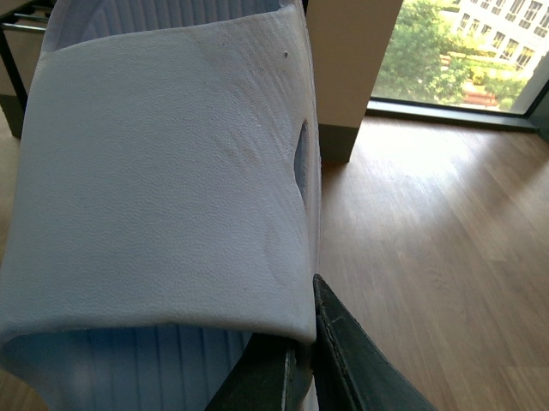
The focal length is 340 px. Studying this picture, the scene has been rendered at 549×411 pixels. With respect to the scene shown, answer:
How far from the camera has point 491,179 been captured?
102.5cm

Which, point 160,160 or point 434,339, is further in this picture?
point 434,339

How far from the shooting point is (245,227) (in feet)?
0.228

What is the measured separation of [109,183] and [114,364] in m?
0.066

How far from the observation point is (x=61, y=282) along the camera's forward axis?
0.065 meters

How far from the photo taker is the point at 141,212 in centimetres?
6.7

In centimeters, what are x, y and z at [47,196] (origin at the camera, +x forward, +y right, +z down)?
(7.3, -4.9, -0.3)

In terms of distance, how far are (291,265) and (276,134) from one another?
30 mm

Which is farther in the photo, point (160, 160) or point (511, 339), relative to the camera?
point (511, 339)

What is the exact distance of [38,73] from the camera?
3.44 inches

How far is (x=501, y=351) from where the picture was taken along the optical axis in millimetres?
597

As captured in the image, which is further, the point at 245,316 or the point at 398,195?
the point at 398,195

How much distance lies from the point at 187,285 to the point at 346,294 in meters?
0.619

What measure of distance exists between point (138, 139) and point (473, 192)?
3.481 feet

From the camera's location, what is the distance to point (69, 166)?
0.242ft

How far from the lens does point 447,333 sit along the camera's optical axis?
60.6cm

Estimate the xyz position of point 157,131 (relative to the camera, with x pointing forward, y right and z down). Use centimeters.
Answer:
(7.3, -2.5, -1.7)
